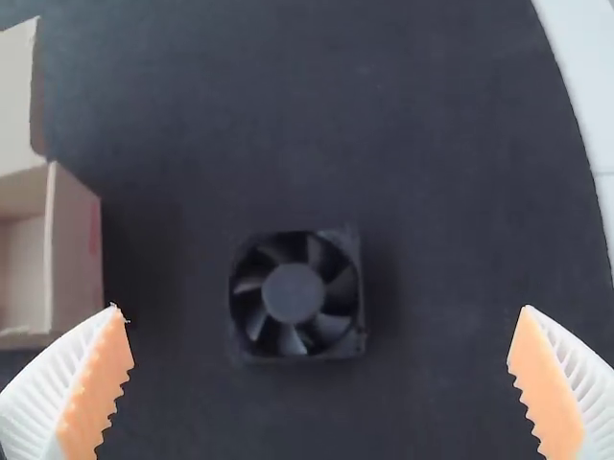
Grasp planning: width of the fan located at (x=295, y=292)? Around 90 millimetres
